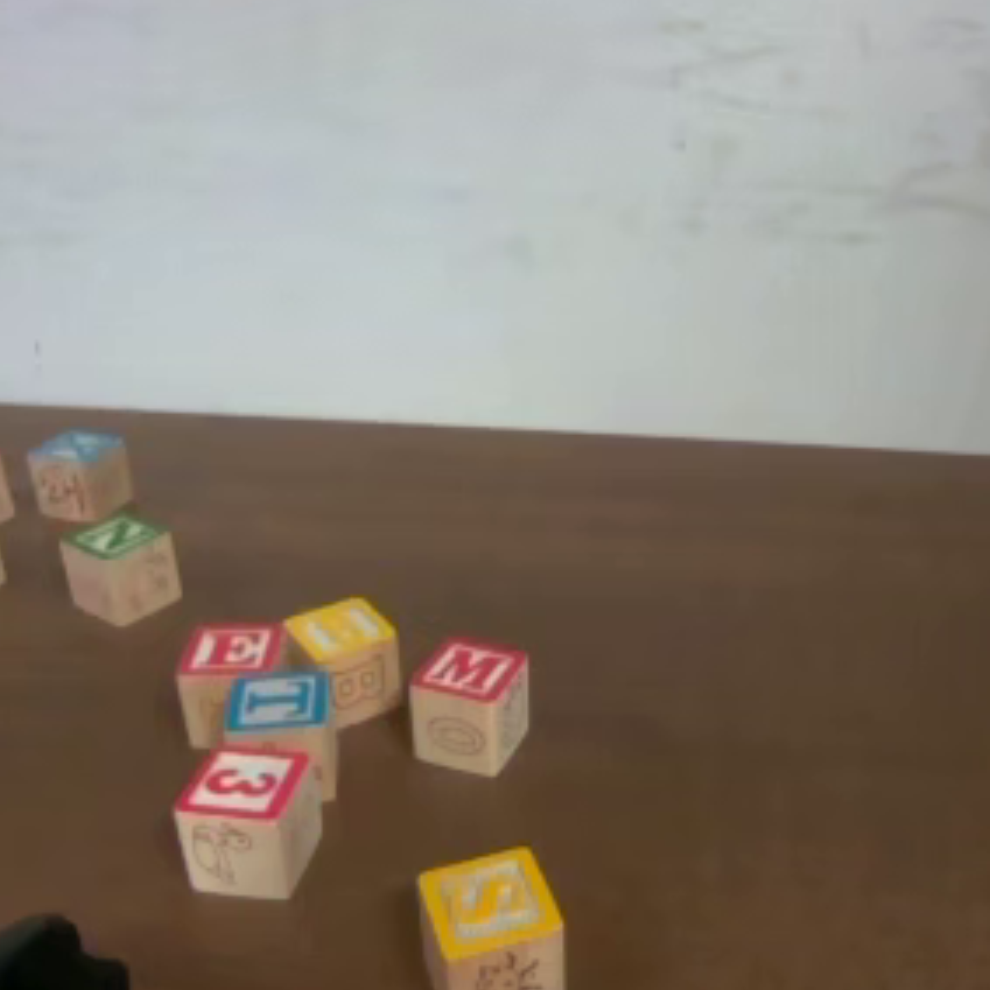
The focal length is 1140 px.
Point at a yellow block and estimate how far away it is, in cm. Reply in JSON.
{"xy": [491, 907], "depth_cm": 28.4}
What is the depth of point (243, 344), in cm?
61.4
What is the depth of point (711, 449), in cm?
61.3
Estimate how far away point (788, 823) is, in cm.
36.0
